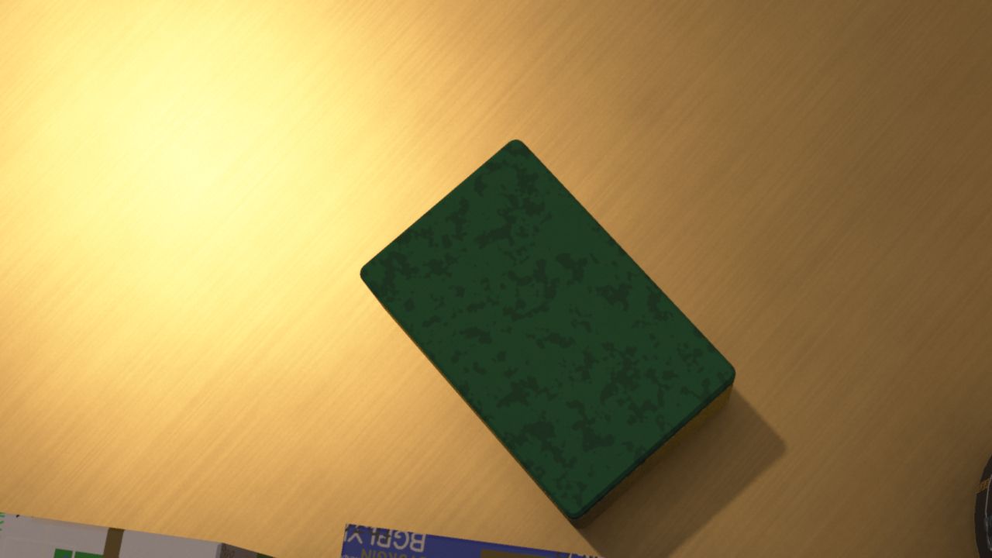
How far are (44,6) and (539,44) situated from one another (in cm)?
15.8

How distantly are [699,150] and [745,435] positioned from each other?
8.5 centimetres

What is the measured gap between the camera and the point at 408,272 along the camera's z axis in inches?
15.69

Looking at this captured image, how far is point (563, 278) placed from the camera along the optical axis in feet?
1.291

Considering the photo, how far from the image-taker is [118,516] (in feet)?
1.403

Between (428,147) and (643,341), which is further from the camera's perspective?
(428,147)

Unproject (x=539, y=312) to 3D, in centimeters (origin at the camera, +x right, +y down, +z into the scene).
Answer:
(1.1, 0.9, 39.2)

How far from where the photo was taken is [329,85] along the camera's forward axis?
45.4 cm

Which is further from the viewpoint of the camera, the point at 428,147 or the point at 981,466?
the point at 428,147

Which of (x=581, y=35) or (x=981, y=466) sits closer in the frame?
(x=981, y=466)

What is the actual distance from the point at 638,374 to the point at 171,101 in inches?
6.86

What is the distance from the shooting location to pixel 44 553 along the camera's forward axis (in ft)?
1.189

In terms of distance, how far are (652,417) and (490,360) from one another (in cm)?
4.5

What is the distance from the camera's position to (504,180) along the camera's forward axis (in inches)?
15.83

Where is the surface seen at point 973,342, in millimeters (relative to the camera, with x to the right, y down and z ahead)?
(133, 18, 415)

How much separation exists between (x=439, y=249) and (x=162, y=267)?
9.6 centimetres

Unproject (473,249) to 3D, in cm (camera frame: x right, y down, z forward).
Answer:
(-0.6, -0.8, 39.8)

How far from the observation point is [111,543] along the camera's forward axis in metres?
0.361

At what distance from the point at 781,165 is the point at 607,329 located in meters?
0.084

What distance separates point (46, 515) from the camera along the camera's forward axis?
43.0cm

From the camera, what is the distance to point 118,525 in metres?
0.427
